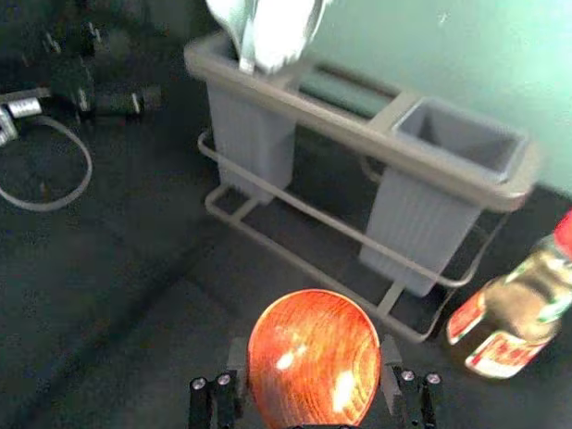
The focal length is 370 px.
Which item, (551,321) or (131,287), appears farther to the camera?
(131,287)

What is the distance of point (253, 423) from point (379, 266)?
14.4cm

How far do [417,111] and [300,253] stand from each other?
17.1 centimetres

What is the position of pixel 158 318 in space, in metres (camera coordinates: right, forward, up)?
(-0.103, 0.295, -0.084)

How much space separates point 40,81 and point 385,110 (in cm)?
29.2

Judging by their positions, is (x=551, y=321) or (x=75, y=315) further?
(x=75, y=315)

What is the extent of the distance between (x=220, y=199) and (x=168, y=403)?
0.197 m

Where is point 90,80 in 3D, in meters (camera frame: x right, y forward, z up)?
(-0.173, 0.321, 0.119)

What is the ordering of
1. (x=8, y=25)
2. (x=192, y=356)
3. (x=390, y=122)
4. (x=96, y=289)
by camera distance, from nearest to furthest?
(x=390, y=122) → (x=192, y=356) → (x=96, y=289) → (x=8, y=25)

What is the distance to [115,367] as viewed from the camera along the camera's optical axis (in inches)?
10.60

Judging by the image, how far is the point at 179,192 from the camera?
388 mm

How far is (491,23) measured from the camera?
60.9 cm

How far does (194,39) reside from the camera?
86.4 centimetres

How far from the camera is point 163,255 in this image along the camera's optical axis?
335 mm

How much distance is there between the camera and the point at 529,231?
14.92 inches

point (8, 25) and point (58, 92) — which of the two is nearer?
point (58, 92)

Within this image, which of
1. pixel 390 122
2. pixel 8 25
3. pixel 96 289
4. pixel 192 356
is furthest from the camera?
pixel 8 25

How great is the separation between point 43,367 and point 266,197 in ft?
0.702

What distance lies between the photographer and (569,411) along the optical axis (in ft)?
0.862

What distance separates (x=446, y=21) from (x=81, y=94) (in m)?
0.620

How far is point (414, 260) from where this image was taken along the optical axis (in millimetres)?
249

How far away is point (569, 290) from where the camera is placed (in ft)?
0.650

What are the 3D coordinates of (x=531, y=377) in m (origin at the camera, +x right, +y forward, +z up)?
(0.190, 0.278, -0.126)
